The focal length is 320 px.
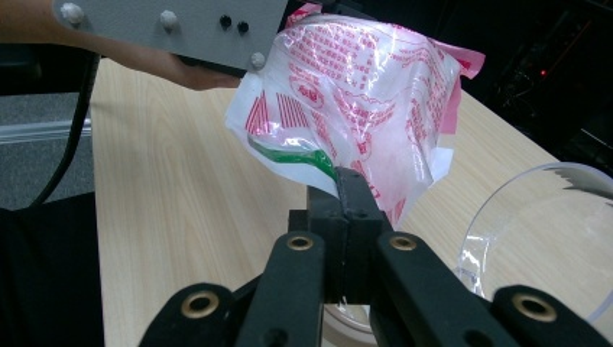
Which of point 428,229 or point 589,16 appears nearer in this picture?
point 428,229

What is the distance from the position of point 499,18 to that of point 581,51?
613 millimetres

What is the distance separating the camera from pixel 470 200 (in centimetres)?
37.1

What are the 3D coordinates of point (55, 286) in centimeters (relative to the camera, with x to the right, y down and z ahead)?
(-22.8, 10.4, 28.4)

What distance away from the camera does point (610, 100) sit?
1.208 m

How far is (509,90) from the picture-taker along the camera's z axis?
5.603ft

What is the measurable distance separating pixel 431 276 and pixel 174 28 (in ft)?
0.415

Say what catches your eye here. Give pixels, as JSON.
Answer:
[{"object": "bag", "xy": [362, 109]}]

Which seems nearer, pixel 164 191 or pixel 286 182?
pixel 164 191

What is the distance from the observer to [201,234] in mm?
271

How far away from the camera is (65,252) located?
306 mm

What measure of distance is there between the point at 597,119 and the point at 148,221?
7.286 ft

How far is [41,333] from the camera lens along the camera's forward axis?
259 millimetres

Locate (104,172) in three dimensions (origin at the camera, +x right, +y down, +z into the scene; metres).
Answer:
(-0.193, 0.000, 0.300)

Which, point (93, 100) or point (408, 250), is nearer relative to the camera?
point (408, 250)

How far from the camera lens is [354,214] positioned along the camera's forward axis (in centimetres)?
8.3

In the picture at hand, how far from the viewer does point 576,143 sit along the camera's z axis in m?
1.756

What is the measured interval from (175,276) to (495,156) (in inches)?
17.18
